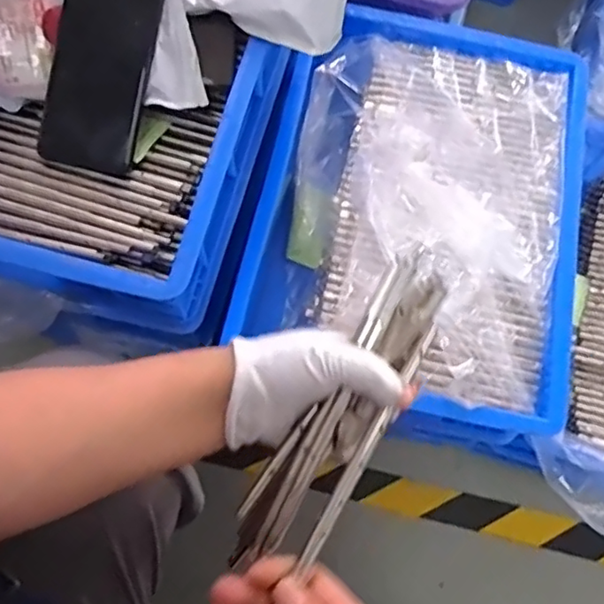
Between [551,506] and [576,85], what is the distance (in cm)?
52.4

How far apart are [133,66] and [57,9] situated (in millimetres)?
72

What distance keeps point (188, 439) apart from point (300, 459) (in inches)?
2.66

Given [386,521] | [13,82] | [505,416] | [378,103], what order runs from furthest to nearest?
[386,521] > [378,103] > [505,416] > [13,82]

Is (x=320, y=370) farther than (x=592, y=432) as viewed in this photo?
No

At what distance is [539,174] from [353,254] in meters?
0.216

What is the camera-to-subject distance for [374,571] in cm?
77.3

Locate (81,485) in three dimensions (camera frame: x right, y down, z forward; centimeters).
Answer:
(-12.3, 10.2, 33.7)

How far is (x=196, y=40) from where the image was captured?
0.476 m

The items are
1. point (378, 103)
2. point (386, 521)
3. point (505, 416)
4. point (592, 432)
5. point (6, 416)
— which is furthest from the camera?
point (386, 521)

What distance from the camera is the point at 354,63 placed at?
583 millimetres

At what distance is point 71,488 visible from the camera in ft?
1.097

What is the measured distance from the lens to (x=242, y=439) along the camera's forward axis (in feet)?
1.178

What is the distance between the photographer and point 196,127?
51.7cm

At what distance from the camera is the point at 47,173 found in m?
0.468

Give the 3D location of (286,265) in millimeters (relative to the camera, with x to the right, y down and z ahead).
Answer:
(-17, -40, 643)

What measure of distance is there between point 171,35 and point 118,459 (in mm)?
332

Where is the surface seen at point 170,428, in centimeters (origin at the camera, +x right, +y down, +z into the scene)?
(-7.5, 7.1, 34.2)

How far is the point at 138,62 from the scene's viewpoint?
477mm

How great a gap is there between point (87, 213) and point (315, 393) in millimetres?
240

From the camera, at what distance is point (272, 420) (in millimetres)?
357

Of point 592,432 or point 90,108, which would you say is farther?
point 592,432

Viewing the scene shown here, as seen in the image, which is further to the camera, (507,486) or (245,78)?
(507,486)
